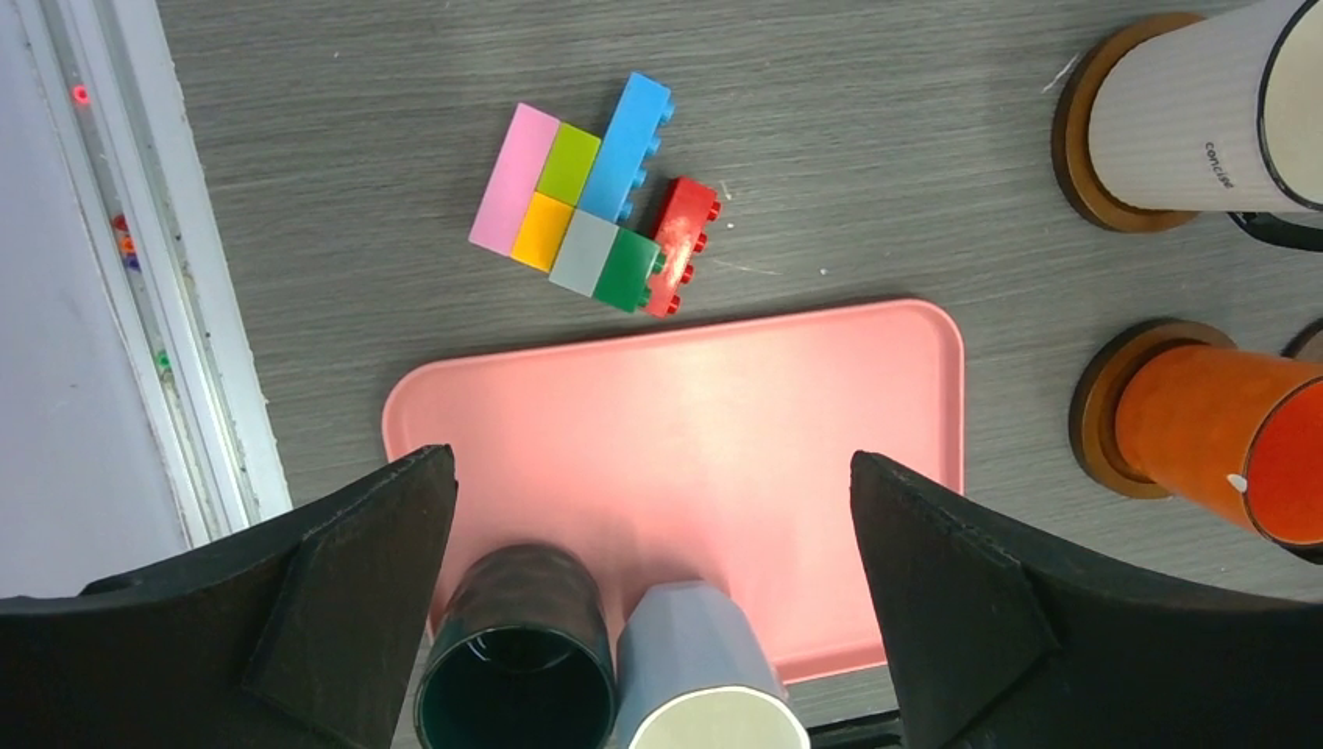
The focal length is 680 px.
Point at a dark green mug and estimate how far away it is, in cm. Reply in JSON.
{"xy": [517, 690], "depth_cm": 36.1}
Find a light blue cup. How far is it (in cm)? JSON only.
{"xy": [701, 685], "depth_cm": 27.6}
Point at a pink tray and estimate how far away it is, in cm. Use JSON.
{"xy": [654, 448], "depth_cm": 36.6}
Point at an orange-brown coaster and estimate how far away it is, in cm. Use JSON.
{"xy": [1117, 217], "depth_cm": 35.9}
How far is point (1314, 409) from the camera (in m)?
0.307
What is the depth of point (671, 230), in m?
0.310
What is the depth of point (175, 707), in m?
0.065
